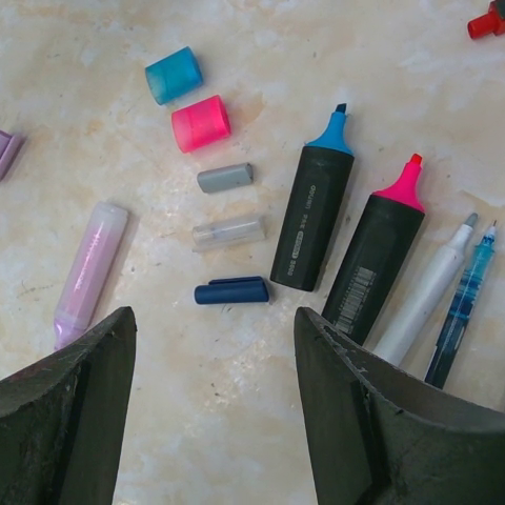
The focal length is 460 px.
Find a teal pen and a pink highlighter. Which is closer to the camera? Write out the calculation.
Teal pen: pixel (473, 276), depth ~ 20.8 cm
Pink highlighter: pixel (74, 315), depth ~ 28.8 cm
Depths: 20.8 < 28.8
Answer: teal pen
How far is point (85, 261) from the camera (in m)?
0.285
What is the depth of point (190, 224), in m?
0.274
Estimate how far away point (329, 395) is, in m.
0.102
